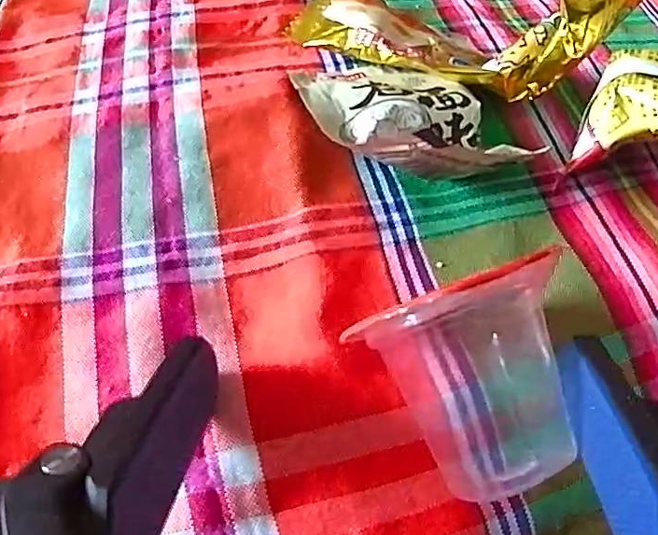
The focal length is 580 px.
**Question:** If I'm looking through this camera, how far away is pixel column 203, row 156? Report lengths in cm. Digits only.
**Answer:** 15.7

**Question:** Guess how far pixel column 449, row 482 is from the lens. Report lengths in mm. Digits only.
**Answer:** 114

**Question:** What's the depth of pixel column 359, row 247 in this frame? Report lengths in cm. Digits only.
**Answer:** 14.6

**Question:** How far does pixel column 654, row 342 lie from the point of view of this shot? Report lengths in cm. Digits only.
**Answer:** 13.4

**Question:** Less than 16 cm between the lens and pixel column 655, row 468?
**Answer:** yes

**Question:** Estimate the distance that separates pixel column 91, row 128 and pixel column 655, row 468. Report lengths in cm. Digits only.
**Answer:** 16.5

